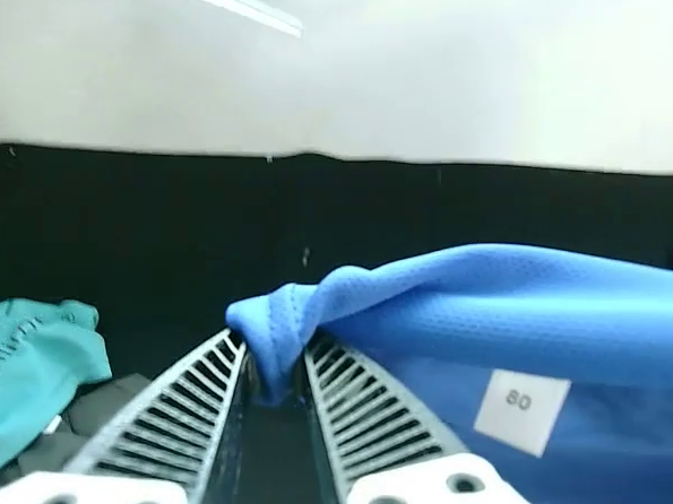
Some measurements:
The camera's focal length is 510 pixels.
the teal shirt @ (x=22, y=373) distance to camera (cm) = 46.9
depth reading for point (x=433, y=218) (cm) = 57.9
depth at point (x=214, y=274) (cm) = 58.7
